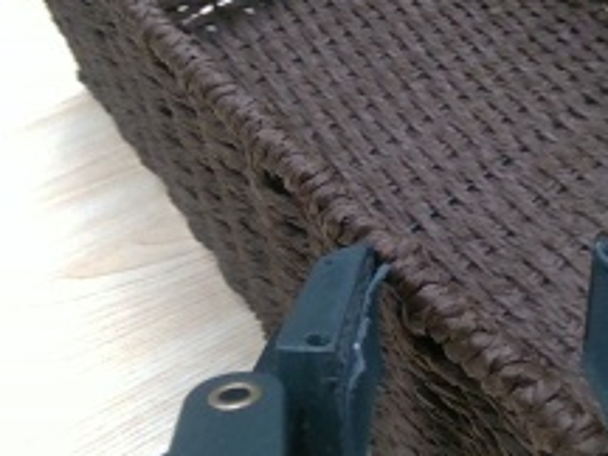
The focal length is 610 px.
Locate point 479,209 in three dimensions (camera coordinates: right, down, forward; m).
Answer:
(0.073, -0.008, 0.248)

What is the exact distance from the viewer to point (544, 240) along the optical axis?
9.14 inches

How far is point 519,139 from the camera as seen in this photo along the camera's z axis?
26.8cm

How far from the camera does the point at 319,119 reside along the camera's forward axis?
299 mm

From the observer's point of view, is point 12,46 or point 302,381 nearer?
point 302,381

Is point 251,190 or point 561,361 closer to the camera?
point 251,190

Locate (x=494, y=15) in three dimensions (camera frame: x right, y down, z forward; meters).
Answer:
(0.103, -0.116, 0.325)

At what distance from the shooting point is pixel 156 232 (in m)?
0.280

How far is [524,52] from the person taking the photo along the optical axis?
304mm

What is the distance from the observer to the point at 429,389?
0.116 metres

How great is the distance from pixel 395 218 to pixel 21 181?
175 millimetres

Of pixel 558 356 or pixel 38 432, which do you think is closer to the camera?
pixel 558 356

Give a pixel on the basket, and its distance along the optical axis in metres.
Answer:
(527, 102), 0.282 metres

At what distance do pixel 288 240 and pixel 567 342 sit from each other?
112 millimetres

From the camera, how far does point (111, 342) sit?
0.815ft

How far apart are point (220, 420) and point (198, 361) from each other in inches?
6.93

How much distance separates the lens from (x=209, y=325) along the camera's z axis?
0.810ft

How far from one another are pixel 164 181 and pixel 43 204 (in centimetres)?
6.0
